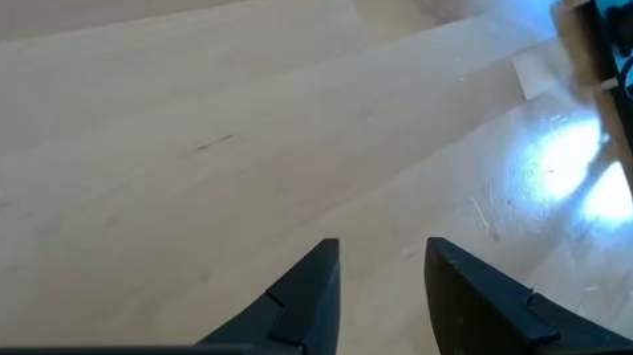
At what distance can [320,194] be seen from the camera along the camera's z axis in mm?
275

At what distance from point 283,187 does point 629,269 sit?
45.8cm

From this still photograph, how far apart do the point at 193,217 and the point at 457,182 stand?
21.4 cm

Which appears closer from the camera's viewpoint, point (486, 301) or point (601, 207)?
point (486, 301)

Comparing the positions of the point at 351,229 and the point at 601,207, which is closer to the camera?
the point at 351,229

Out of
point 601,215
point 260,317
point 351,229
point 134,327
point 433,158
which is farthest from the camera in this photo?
point 601,215

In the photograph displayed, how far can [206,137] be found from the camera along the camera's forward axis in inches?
9.51

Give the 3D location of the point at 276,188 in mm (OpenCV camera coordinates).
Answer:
(-24, 7, 259)

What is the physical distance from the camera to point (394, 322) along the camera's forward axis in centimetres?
29.0

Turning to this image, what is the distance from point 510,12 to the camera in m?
0.423

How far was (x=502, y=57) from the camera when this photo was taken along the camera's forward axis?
15.89 inches

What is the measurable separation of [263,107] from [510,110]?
25.5 centimetres

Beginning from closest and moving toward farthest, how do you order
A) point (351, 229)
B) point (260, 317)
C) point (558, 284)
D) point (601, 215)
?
point (260, 317), point (351, 229), point (558, 284), point (601, 215)

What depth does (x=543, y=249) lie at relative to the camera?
0.395m

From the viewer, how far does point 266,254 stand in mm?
250

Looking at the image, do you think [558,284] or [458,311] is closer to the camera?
[458,311]

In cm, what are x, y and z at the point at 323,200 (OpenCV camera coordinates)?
(0.4, 1.5, 27.5)

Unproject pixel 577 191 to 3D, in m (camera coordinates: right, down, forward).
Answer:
(0.280, 0.015, 0.444)

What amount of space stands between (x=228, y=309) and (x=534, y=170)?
0.320 metres

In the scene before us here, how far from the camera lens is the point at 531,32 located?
0.440 m

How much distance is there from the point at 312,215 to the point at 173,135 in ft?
0.309

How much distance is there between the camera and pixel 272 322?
64 mm

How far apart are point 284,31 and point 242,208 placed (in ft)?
0.389
